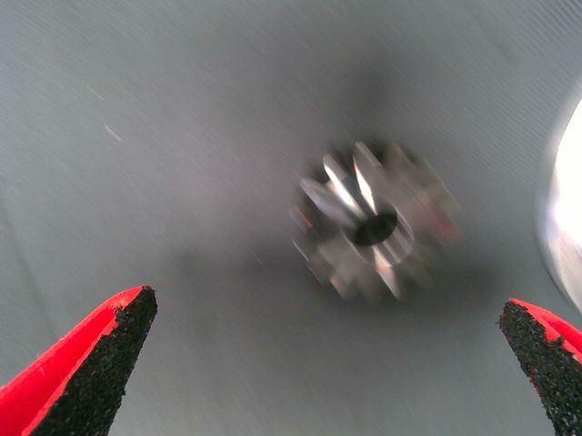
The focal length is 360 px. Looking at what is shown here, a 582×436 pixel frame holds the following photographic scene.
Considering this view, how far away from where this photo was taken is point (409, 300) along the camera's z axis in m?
0.125

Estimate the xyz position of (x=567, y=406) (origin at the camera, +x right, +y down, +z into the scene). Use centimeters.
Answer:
(5.4, 3.7, 7.0)

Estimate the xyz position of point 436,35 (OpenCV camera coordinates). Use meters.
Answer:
(0.037, -0.050, 0.094)

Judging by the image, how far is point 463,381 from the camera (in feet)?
0.459

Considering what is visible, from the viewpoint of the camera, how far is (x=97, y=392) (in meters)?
0.068

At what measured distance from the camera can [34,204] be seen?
0.115 m

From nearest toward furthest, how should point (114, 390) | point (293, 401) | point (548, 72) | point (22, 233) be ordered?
point (114, 390)
point (548, 72)
point (22, 233)
point (293, 401)

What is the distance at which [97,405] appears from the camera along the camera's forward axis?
0.067 m

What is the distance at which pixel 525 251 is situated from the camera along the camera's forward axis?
4.60 inches

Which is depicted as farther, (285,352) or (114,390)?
(285,352)

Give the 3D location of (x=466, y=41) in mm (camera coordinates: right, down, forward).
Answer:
(46, -49, 94)

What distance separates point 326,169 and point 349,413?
105 millimetres

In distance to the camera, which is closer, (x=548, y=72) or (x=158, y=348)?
(x=548, y=72)

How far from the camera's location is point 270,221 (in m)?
0.114

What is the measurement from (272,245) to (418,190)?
5.0 cm

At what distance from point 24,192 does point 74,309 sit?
0.149ft

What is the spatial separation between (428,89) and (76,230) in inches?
4.70

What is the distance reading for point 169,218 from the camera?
0.115 metres

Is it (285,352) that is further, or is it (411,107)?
(285,352)

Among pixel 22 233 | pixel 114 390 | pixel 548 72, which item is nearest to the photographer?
pixel 114 390

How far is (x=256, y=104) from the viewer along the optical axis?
0.332 ft

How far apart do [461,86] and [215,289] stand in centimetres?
10.1

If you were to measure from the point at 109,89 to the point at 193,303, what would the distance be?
0.245ft
